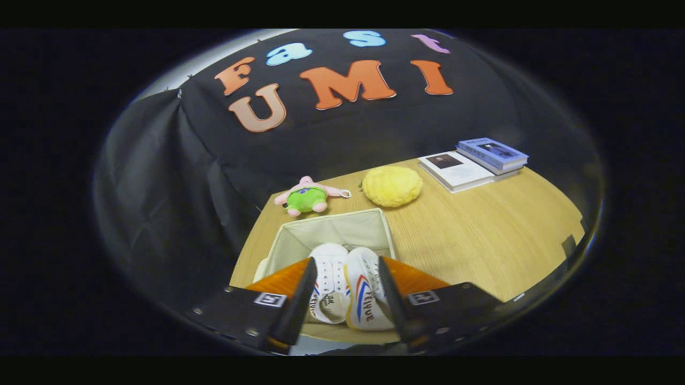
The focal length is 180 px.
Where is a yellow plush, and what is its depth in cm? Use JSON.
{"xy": [391, 183], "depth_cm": 42.8}
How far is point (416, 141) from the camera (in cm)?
78.7
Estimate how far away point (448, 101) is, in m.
0.633
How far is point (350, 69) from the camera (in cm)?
57.2
